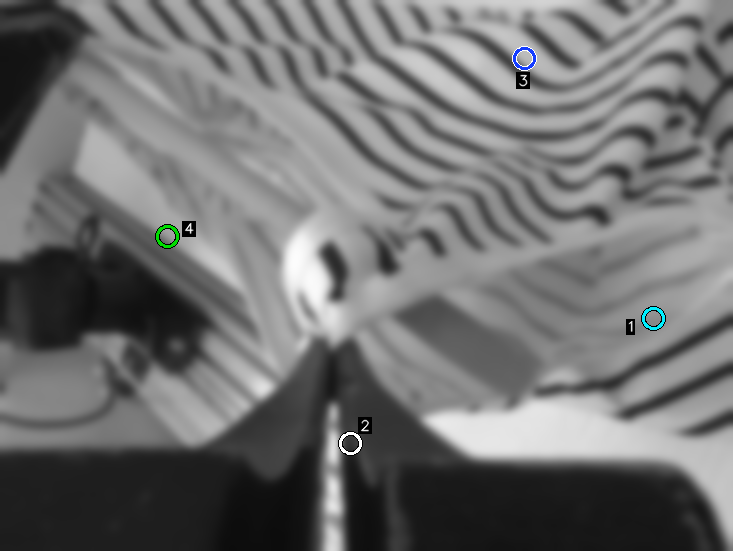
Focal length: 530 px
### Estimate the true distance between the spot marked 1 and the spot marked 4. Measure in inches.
17.7

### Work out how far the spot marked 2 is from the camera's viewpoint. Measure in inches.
3.1

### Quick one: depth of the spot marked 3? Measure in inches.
11.7

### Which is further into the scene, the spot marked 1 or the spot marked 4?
spot marked 4

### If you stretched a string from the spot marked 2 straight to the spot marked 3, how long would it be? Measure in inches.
10.9

